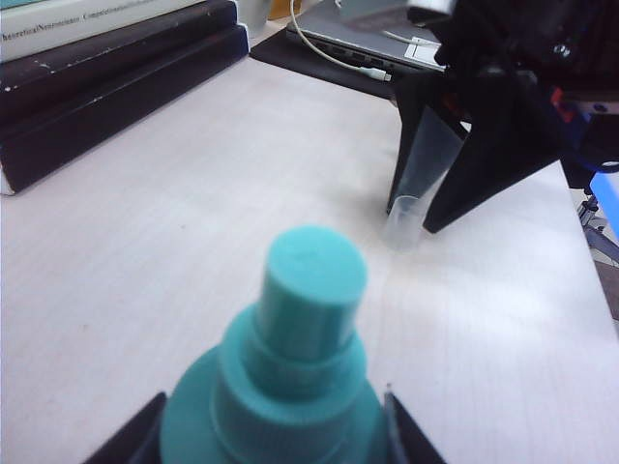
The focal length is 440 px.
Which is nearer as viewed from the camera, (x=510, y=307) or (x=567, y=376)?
(x=567, y=376)

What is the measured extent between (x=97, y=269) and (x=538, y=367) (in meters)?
0.206

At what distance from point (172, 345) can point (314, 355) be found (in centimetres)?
12.6

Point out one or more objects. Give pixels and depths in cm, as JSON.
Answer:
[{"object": "lid", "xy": [405, 220], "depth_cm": 24.5}]

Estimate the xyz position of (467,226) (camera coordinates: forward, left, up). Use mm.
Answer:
(281, -96, 4)

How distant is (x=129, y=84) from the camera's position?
11.45 inches

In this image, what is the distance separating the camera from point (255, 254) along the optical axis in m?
0.225

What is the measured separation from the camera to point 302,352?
0.217ft

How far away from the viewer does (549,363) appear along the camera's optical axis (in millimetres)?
206

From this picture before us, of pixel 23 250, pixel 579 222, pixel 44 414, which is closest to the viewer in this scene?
pixel 44 414

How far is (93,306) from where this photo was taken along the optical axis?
0.183m

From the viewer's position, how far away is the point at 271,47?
459 millimetres

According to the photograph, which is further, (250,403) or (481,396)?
(481,396)

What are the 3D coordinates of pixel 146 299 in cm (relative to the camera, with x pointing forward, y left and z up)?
(19.1, 7.4, -2.9)

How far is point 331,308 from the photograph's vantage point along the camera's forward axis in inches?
2.42

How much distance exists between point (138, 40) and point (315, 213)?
0.176 metres

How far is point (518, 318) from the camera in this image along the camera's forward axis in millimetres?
226

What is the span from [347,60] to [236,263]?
0.317 m
